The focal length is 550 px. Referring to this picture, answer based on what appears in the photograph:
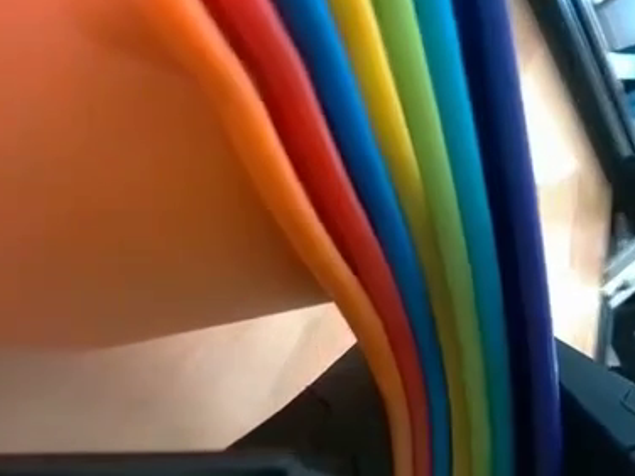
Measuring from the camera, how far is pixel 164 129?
0.078 metres

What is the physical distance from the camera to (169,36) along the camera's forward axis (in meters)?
0.064

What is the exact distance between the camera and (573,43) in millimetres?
381

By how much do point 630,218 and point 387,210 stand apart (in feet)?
1.390

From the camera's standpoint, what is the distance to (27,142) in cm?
8.6

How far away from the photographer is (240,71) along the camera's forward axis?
63 mm

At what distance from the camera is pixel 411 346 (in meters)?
0.074

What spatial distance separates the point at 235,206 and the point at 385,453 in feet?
0.133

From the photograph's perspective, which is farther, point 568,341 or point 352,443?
point 568,341

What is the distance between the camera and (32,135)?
0.280 feet

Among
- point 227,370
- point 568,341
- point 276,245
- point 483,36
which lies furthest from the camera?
point 568,341

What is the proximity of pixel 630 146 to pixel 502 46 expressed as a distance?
1.431 ft

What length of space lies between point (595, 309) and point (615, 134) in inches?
6.28

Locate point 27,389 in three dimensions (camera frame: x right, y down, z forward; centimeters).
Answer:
(-4.6, 2.5, 9.6)

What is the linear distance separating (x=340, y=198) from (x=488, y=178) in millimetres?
18

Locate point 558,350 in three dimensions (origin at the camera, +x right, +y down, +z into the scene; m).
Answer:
(0.039, 0.018, 0.083)

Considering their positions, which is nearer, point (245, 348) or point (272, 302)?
point (272, 302)

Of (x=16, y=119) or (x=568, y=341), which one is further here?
(x=568, y=341)

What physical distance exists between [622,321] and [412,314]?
0.516 meters

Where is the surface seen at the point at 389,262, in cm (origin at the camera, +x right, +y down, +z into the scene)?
(0.9, 0.3, 7.0)

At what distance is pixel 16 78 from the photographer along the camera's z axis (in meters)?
0.083

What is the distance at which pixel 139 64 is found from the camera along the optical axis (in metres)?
0.075

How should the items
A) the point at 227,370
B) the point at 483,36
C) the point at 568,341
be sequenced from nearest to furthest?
the point at 483,36
the point at 227,370
the point at 568,341
